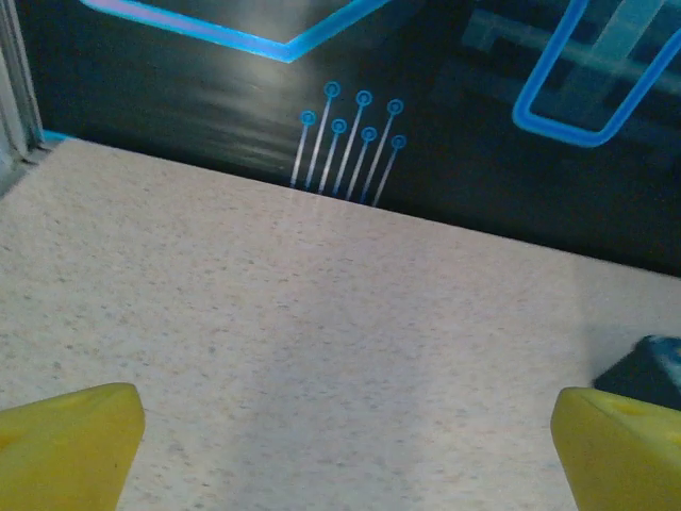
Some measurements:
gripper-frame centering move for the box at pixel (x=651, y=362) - right 26 cm / down 17 cm
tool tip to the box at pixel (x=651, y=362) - 37 cm
